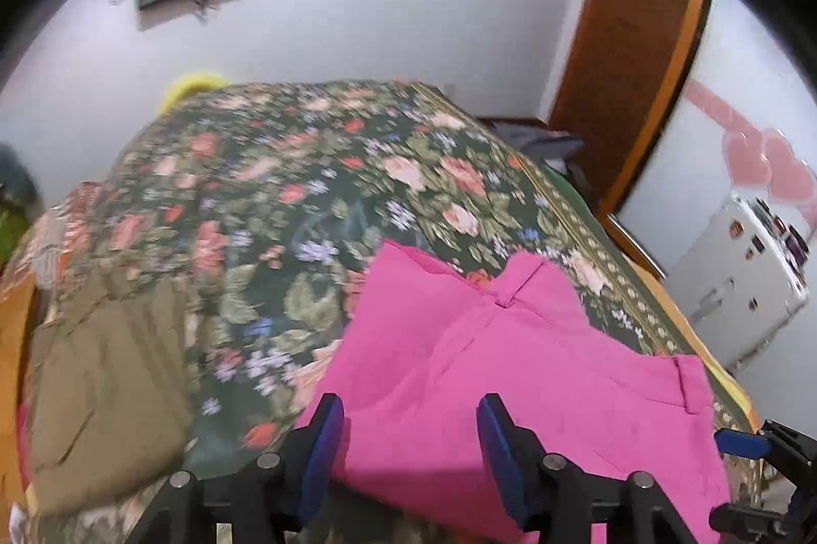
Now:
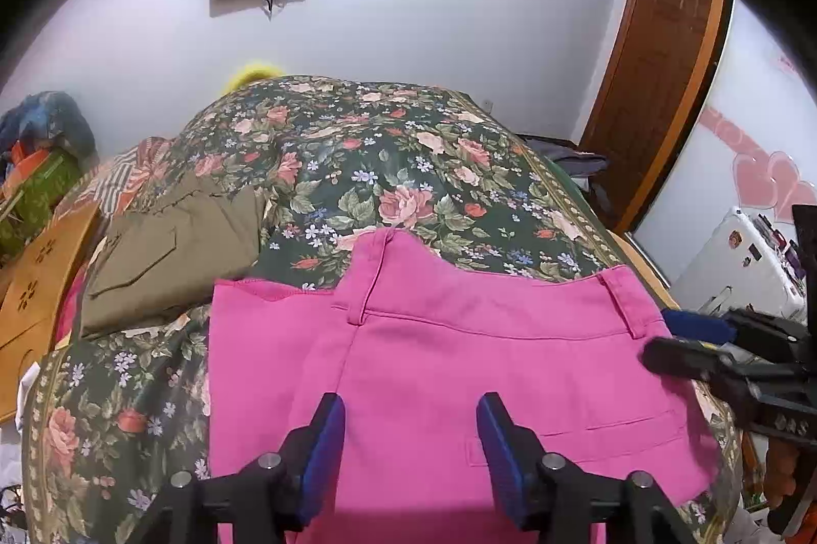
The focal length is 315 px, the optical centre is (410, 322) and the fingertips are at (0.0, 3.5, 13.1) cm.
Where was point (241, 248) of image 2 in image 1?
[168, 411]
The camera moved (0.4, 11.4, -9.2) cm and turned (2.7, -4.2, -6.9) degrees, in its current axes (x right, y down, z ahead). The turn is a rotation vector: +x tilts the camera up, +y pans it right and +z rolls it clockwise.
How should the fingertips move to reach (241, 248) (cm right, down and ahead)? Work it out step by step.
Match in image 1: (168, 411)
Lens distortion: too large to triangulate
Depth by eye ≈ 25.5 cm
Right of the camera ≈ -15.6 cm
Down from the camera ≈ -6.8 cm
From the fingertips = (right, down, depth) - fingertips = (-15.6, -6.8, 25.5) - (0.0, 3.5, 13.1) = (-15.6, -10.3, 12.4) cm
Between the fingers? no
